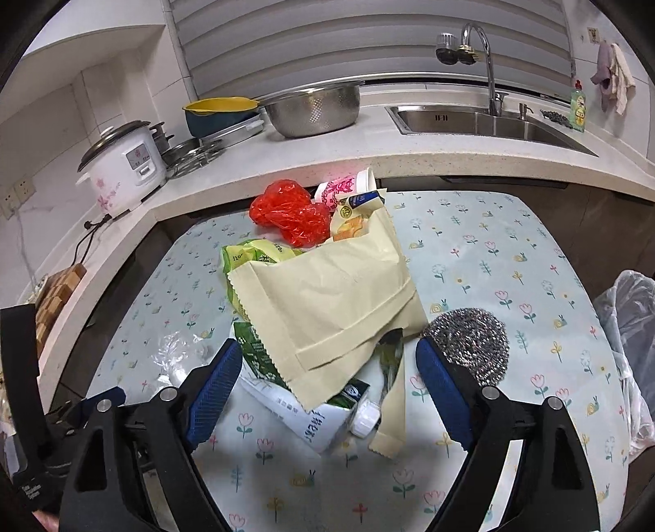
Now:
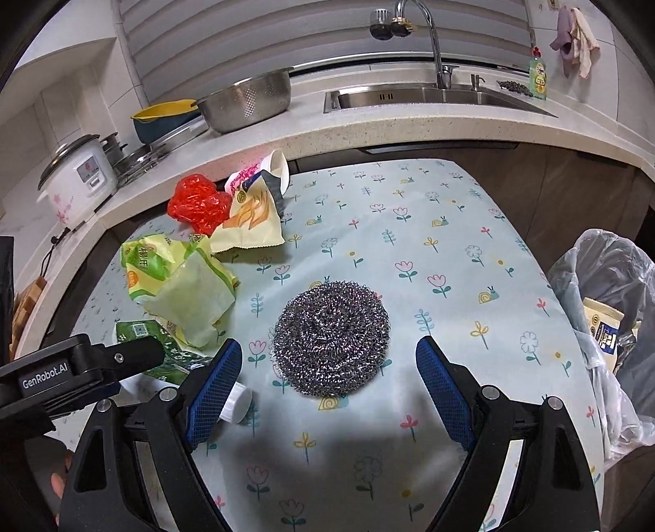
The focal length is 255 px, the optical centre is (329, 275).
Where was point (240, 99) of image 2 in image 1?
[310, 107]
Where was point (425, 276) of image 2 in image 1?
[518, 305]
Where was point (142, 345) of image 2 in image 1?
moved
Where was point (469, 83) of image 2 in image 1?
[516, 111]
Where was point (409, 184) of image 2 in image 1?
[490, 218]
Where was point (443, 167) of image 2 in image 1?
[512, 203]
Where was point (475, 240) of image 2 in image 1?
[547, 276]
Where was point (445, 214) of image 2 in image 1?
[523, 250]
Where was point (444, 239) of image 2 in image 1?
[526, 273]
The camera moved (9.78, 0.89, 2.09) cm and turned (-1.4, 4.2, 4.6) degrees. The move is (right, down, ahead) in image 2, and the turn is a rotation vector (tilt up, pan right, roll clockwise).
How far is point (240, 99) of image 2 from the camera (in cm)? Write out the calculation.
Match in image 1: (310, 107)
Lens distortion: too large to triangulate
Depth by eye ≈ 43.4 cm
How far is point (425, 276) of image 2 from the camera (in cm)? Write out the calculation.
Match in image 1: (518, 305)
Lens distortion: too large to triangulate
Depth by eye ≈ 19.5 cm
